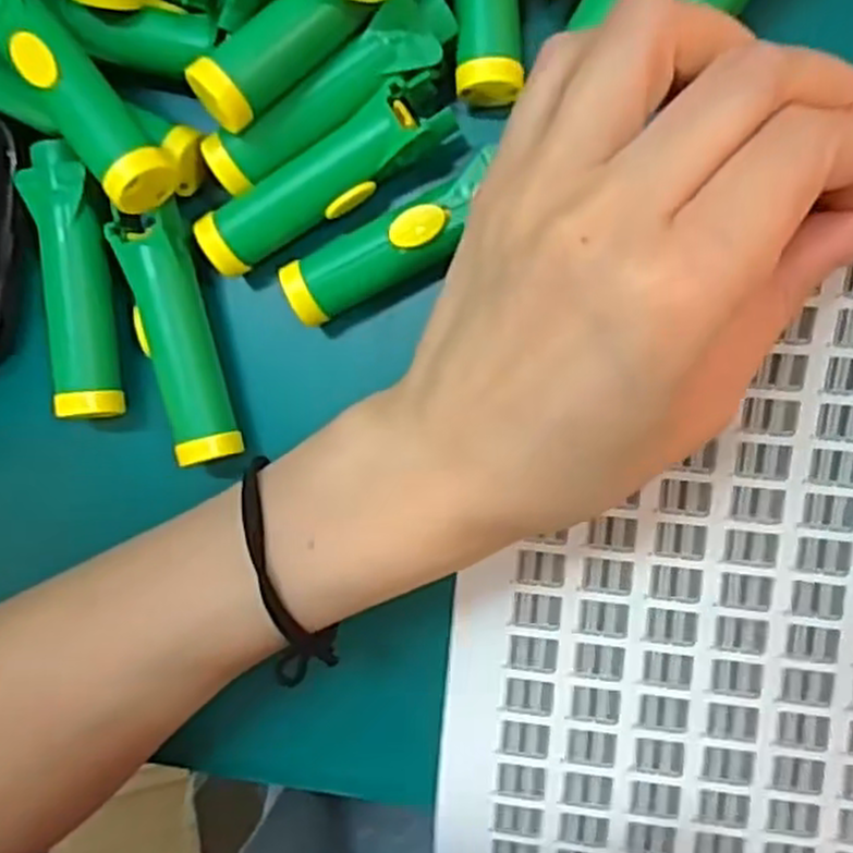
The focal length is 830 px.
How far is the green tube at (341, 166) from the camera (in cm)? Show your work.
Edge pixels: (217, 270), (449, 106)
Physical size ~ 8.1 cm
Size in the image = sqrt((449 - 217)**2 + (270 - 106)**2) = 284 px
Depth = focal length * physical size / size in the image = 830 * 8.1 / 284 = 23.7 cm
